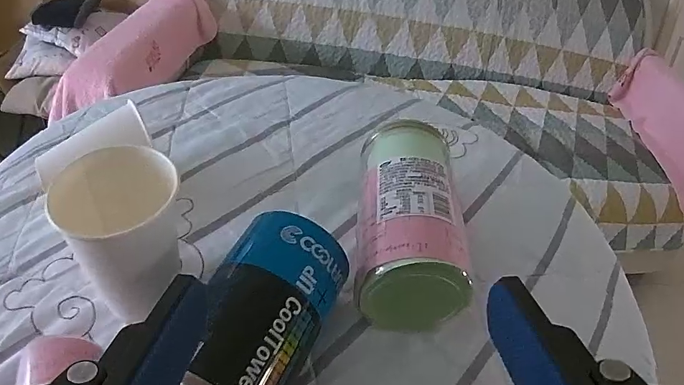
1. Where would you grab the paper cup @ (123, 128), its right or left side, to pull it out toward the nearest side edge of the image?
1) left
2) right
1) left
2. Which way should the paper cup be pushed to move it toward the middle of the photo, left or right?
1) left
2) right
2) right
